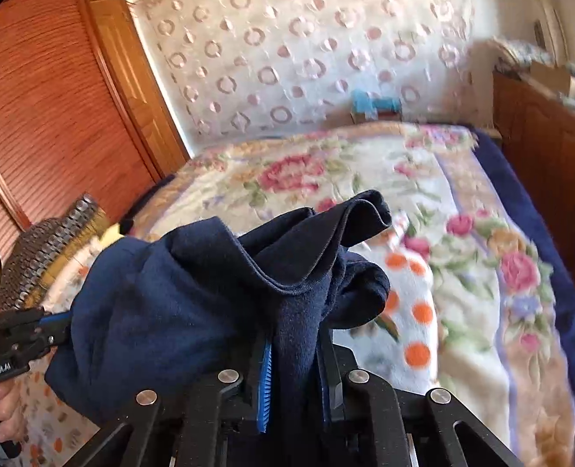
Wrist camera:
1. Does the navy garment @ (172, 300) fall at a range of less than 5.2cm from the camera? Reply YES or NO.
NO
